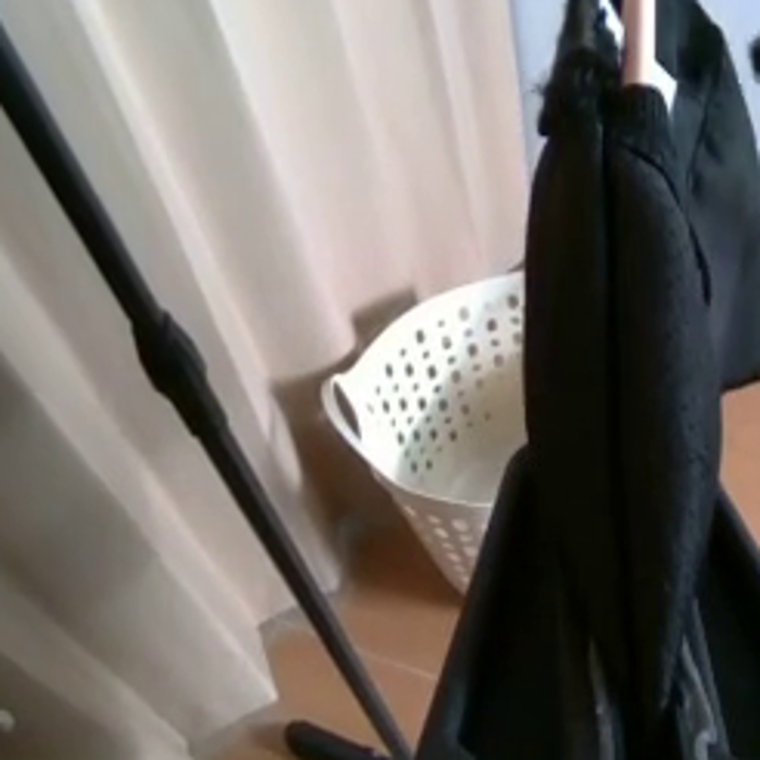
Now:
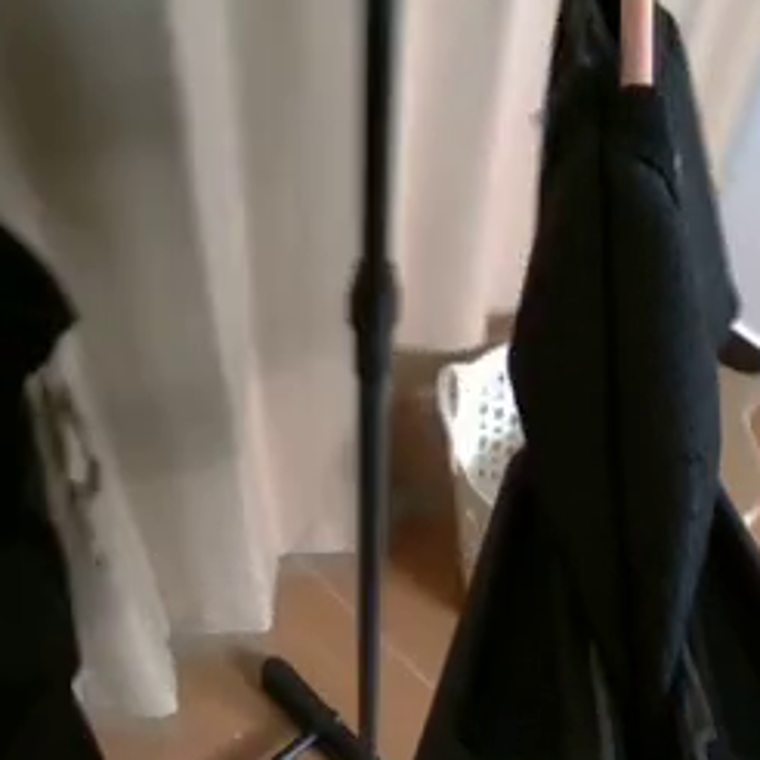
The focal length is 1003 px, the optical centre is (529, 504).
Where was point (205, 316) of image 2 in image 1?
[52, 438]
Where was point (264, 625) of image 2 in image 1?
[270, 696]
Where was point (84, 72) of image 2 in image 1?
out of view
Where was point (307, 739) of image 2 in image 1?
out of view
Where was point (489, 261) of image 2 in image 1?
[321, 265]
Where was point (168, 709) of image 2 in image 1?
out of view
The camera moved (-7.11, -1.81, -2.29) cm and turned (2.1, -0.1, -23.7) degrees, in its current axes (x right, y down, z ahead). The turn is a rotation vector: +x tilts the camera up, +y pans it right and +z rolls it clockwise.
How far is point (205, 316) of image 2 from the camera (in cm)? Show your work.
In image 1: (52, 438)
Lens distortion: small
Without the rotation = (52, 438) rotated by (-2.1, 0.1, 23.7) degrees = (115, 289)
Shift in x = 115 - 205 = -90 px
Pixels from centre = 115 - 529 = -414 px
Depth = (focal length × move right - pixels from centre × move ahead) / shift = (1003 × (-7.11) - (-414) × (-2.29)) / (-90) = (-7131.33 - 948.06) / (-90) = -8079.39 / (-90) = 89.8 cm
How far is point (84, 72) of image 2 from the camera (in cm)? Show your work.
In image 1: out of view, so can't triangulate
Depth by eye ≈ 67.7 cm
